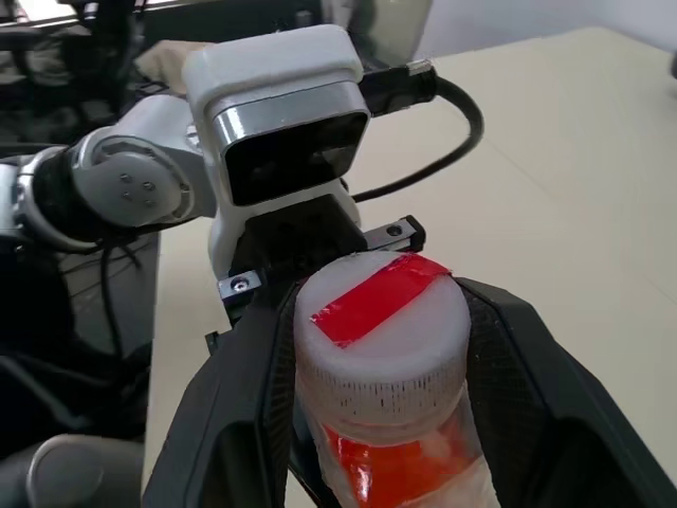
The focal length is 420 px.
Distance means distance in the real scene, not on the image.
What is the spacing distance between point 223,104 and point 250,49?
0.052 feet

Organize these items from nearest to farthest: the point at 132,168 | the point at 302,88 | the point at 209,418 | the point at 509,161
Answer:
the point at 209,418
the point at 302,88
the point at 132,168
the point at 509,161

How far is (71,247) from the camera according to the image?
251 mm

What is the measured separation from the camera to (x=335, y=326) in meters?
0.084

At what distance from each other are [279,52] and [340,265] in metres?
0.056

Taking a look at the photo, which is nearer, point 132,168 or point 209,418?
point 209,418

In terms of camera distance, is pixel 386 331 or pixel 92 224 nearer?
pixel 386 331

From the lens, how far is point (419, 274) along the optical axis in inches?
3.60

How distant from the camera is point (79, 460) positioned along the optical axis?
1.182 feet

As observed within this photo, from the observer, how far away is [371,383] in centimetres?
7.8

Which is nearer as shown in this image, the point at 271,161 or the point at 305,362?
the point at 305,362

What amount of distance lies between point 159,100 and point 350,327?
199 millimetres

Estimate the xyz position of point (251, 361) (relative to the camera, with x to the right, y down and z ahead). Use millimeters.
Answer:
(-13, 17, 67)

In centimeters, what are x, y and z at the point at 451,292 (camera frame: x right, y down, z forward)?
(2.5, 0.8, 8.8)

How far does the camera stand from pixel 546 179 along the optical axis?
43.6 centimetres

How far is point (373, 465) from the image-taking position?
9.1 cm

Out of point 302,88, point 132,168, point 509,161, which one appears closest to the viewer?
point 302,88

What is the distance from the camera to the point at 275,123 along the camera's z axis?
101 mm

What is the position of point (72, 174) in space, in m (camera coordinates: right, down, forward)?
(-0.140, -0.043, 0.220)

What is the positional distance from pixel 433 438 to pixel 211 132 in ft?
0.292

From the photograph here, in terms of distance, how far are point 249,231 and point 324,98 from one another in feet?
0.194

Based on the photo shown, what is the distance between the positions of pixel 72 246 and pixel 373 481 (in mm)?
236

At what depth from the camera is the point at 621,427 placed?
0.060m
